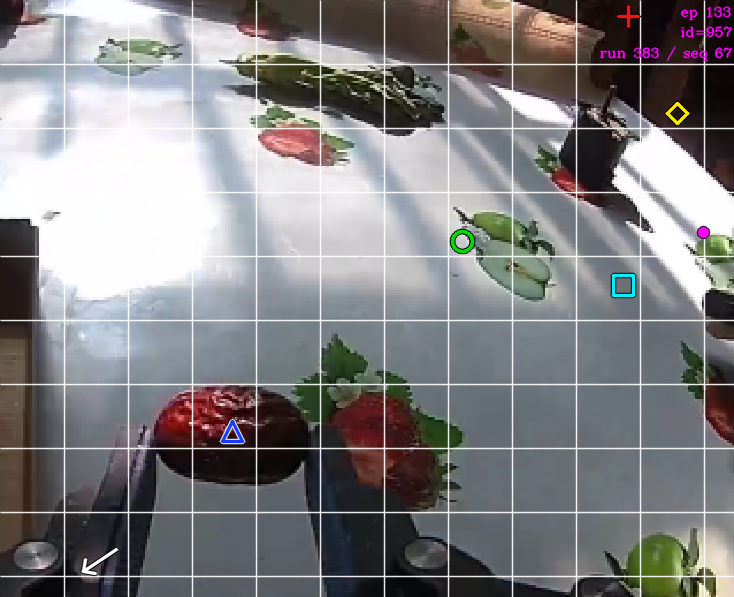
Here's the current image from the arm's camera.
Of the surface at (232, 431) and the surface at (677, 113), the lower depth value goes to the surface at (232, 431).
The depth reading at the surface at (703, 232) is 0.527 metres.
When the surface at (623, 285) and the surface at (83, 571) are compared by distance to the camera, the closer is the surface at (83, 571).
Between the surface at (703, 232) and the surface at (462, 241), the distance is 0.314 metres.
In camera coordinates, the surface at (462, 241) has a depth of 0.391 metres.
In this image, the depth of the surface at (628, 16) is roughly 1.381 metres.
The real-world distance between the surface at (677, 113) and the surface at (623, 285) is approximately 1.159 metres.
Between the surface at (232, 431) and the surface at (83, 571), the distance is 0.047 metres.
